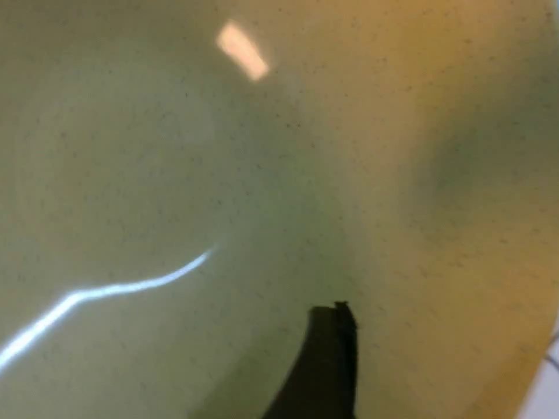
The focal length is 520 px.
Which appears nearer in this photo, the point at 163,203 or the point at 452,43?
the point at 452,43

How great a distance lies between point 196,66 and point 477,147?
0.093 m

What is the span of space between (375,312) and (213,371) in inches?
2.35

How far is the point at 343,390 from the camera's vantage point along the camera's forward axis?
8.4cm

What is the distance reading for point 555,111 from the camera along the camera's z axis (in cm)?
12.8

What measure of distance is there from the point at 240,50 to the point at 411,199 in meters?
0.073

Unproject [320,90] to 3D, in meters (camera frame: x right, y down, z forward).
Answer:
(0.013, -0.038, 0.166)

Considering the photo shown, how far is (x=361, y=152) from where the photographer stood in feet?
0.537

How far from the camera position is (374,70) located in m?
0.154

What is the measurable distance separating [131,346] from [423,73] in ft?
0.419

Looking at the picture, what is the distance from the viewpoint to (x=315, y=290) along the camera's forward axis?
0.171m

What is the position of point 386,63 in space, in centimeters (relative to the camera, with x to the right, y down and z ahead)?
(3.1, -4.2, 15.2)

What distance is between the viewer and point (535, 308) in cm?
13.0

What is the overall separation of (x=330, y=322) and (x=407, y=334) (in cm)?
5.2

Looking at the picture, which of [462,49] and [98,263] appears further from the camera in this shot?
[98,263]

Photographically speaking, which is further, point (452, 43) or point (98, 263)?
point (98, 263)

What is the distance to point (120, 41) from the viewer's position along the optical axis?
6.71 inches

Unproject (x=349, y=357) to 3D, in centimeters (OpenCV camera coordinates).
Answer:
(1.2, 2.6, 9.3)

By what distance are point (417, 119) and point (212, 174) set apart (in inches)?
2.85

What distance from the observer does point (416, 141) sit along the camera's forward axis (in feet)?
0.500

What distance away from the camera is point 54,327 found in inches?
6.94
